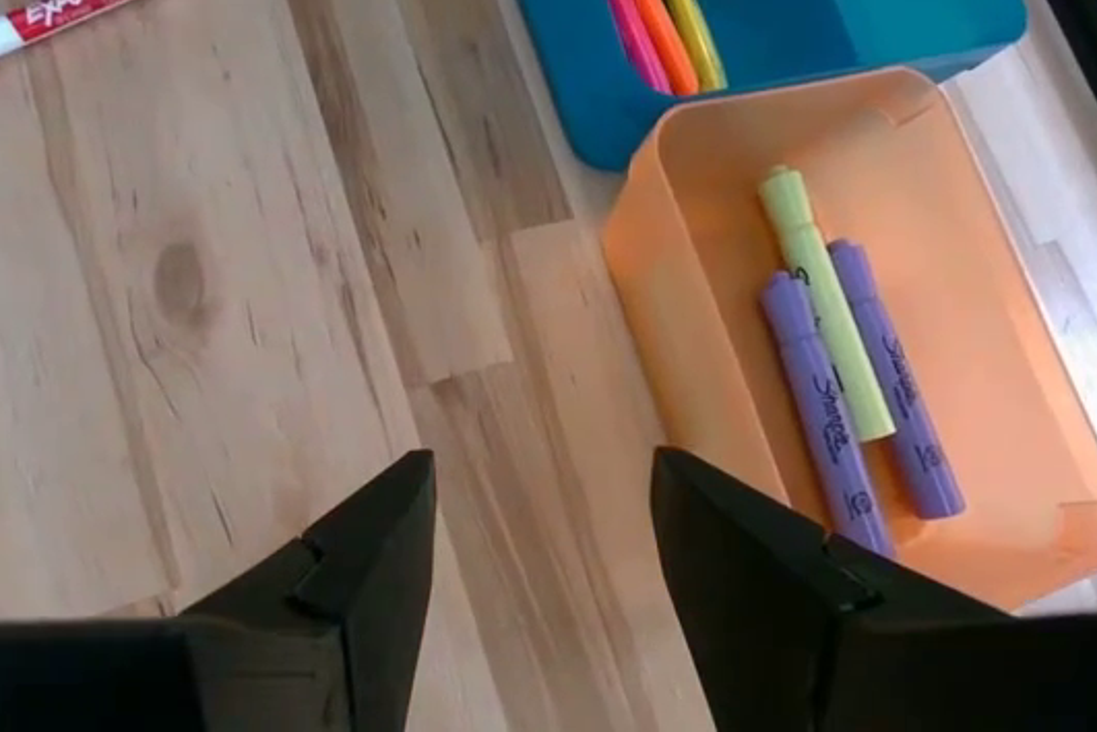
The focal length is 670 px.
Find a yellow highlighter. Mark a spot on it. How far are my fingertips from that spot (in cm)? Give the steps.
Where the fingertips would meet: pixel (555, 472), depth ≈ 10.9 cm
Yellow highlighter: pixel (823, 298), depth ≈ 27.6 cm
Ahead = object depth - fingertip depth = 27.6 - 10.9 = 16.7 cm
Right of the fingertips ≈ 12.7 cm
Down from the fingertips ≈ -4.3 cm
Distance = √(ahead² + right² + down²) = √(16.7² + 12.7² + (-4.3)²) = 21.4 cm
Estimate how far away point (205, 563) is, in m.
0.221
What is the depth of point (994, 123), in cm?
34.3
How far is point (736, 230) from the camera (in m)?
0.294
